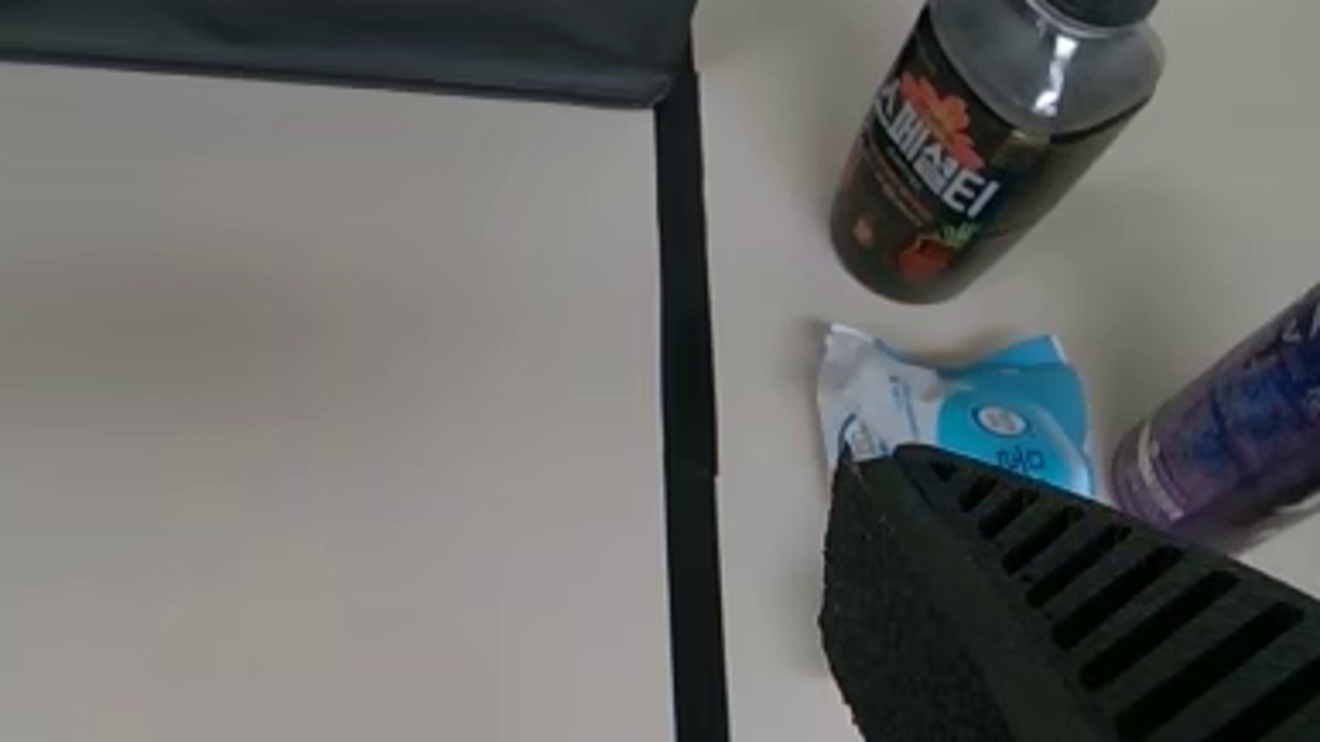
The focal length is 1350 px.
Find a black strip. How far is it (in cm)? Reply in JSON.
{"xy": [685, 285], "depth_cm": 50.5}
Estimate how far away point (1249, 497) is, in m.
0.431
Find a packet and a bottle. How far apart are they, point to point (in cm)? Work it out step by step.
Packet: pixel (1003, 412), depth ~ 42.7 cm
Bottle: pixel (1027, 63), depth ~ 40.1 cm
Difference in the image plane ~ 10.5 cm
Depth difference = 42.7 - 40.1 = 2.6 cm
Total distance = sqrt(difference in the image plane**2 + depth difference**2) = sqrt(10.5**2 + 2.6**2) = 10.8 cm
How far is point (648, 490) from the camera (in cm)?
46.7
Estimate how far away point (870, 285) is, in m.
0.508
